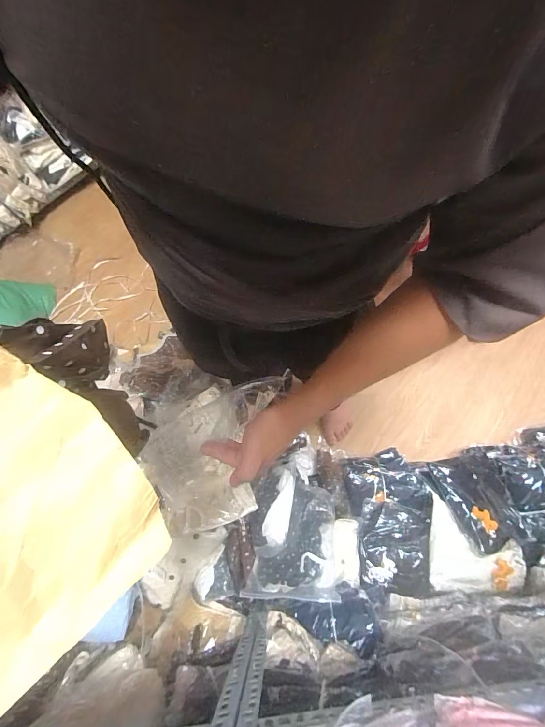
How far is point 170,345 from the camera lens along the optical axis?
1.33 meters

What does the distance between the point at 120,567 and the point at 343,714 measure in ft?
1.21

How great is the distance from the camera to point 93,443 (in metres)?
0.28

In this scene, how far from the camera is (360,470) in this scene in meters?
1.14

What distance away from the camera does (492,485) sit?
3.784 feet

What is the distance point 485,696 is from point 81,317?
1.58 m

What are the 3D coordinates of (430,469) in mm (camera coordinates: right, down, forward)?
(515, 344, 1135)

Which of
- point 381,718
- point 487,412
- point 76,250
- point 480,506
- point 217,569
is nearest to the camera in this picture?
point 381,718

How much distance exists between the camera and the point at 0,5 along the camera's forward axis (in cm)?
16.0

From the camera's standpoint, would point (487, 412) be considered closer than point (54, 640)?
No

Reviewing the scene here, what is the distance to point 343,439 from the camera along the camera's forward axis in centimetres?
127.3

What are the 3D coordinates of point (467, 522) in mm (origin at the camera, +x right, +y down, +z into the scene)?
(573, 466, 1023)

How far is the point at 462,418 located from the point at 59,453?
139.7cm

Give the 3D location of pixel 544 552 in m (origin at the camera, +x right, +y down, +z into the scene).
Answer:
(0.855, 0.595, 1.096)

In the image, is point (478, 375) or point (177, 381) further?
point (478, 375)

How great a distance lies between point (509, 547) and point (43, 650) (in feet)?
4.02

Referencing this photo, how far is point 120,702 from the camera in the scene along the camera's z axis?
27.66 inches

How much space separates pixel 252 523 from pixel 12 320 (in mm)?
1144

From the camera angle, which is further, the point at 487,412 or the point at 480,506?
the point at 487,412

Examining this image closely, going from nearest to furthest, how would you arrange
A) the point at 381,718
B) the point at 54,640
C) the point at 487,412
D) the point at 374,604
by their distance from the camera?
the point at 54,640 < the point at 381,718 < the point at 374,604 < the point at 487,412

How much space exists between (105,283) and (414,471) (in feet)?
4.66

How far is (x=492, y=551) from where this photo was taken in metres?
0.99

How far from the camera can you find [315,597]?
31.53 inches
